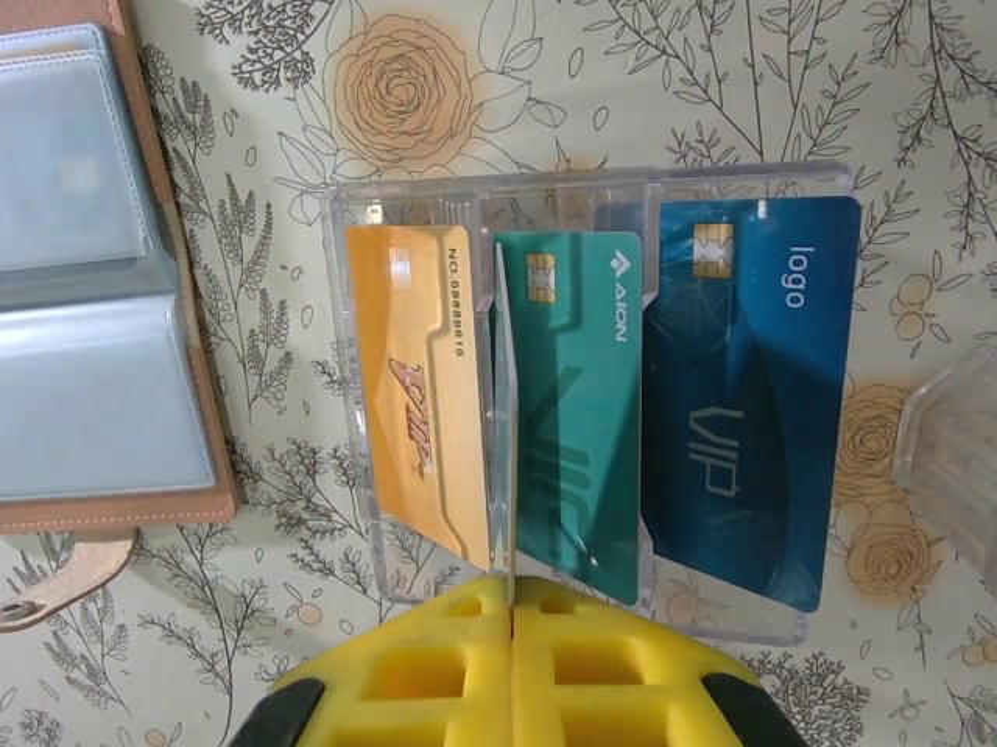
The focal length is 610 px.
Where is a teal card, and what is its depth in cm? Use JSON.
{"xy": [577, 288], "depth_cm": 13.1}
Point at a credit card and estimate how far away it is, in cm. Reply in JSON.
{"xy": [410, 273], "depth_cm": 14.8}
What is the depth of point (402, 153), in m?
0.17
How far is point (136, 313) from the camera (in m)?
0.18
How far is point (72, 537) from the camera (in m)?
0.21
